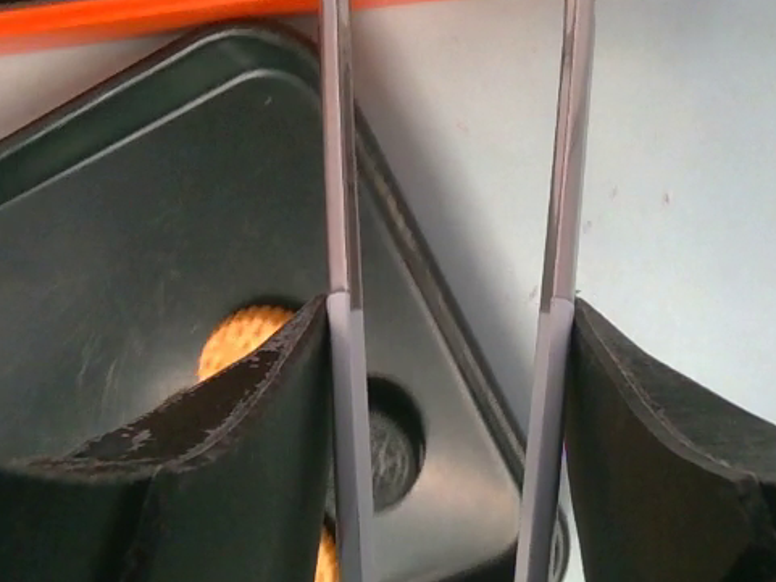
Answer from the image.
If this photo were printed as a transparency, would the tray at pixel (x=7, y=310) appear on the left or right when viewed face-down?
right

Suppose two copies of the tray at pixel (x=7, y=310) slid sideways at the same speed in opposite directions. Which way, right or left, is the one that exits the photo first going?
left

